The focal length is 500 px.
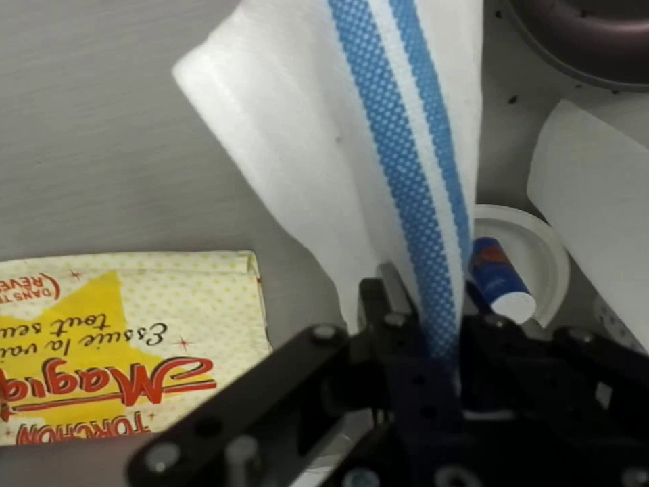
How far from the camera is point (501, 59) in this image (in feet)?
1.34

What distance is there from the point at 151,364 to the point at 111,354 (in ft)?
0.15

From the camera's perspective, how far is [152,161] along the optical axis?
0.45 m

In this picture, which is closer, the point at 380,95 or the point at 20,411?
the point at 380,95

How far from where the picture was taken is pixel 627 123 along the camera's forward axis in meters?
0.44

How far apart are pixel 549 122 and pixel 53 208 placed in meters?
0.46

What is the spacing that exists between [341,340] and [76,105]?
1.303 ft

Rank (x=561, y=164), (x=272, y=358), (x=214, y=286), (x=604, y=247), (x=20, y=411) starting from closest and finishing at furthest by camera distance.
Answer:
(x=272, y=358)
(x=604, y=247)
(x=561, y=164)
(x=214, y=286)
(x=20, y=411)

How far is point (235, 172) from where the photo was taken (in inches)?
18.13

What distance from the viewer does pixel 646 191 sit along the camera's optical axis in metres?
0.30

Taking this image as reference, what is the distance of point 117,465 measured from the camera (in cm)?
62.2

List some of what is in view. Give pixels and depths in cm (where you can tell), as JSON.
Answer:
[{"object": "towel", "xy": [307, 135]}, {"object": "yellow printed cloth", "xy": [86, 351], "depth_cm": 57.0}]

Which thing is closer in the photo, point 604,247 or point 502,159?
point 604,247

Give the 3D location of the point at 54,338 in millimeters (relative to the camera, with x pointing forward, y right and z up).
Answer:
(556, -304, -107)

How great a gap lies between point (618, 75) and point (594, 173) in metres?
0.07

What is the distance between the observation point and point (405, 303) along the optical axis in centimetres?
14.1

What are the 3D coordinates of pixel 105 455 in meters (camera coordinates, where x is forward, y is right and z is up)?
(0.636, -0.282, -0.273)

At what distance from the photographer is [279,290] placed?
0.54 meters
